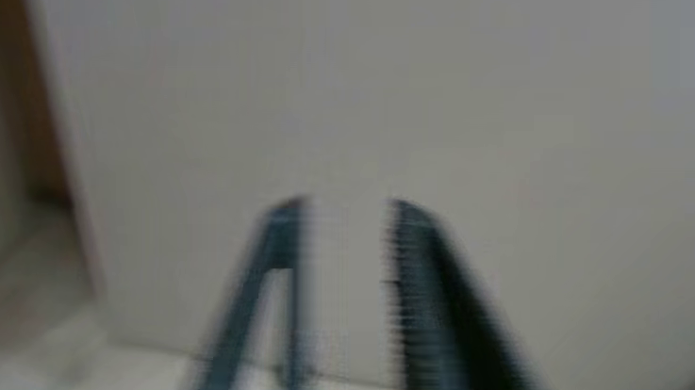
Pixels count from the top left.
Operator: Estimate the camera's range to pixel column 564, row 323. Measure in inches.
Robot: 33.8 in
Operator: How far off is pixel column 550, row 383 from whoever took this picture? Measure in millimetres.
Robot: 960 mm
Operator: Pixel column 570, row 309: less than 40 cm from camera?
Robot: No
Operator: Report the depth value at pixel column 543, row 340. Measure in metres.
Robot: 0.889 m
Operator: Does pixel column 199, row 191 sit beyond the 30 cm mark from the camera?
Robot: Yes
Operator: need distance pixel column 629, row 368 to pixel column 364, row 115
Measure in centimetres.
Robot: 58.3 cm
